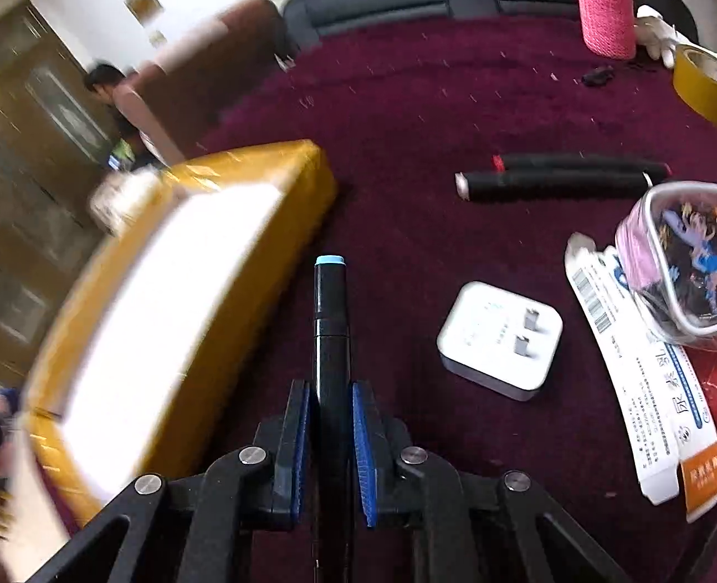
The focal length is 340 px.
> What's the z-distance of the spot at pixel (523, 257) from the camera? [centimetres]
Maybe 17.9 centimetres.
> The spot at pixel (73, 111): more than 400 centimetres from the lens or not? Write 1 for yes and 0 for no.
0
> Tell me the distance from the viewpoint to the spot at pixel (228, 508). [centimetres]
5.2 centimetres or so.
